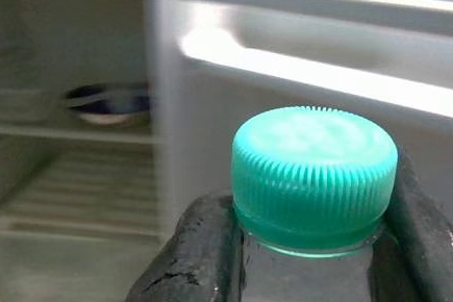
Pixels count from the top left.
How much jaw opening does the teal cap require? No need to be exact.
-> 3 cm.
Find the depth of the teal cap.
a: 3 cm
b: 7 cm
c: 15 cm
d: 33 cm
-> b
